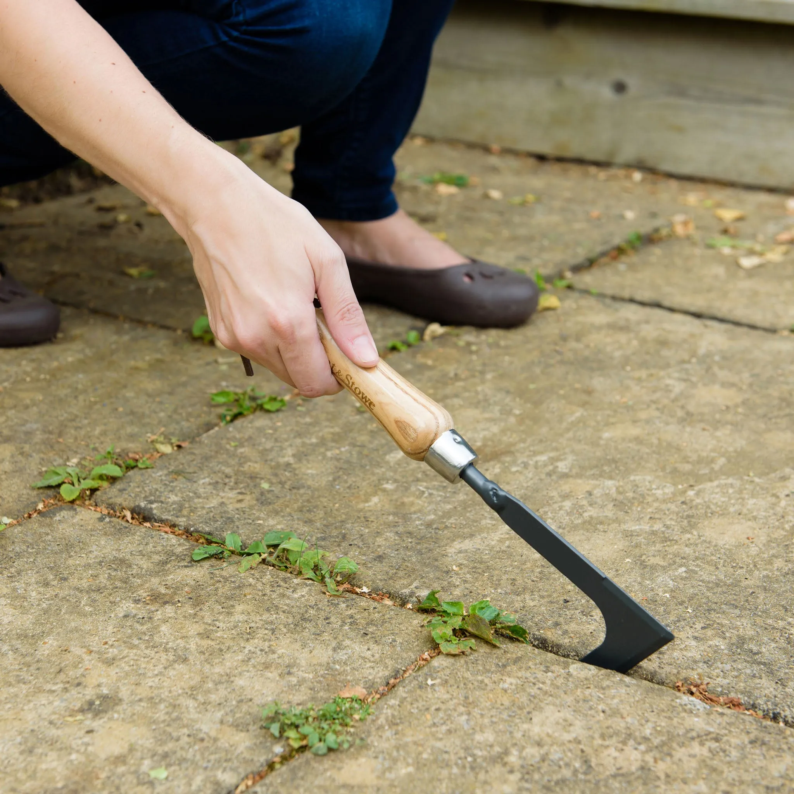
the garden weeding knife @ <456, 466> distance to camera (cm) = 73
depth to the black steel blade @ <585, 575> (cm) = 72
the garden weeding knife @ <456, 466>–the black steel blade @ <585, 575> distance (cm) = 8
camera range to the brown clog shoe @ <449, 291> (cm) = 115
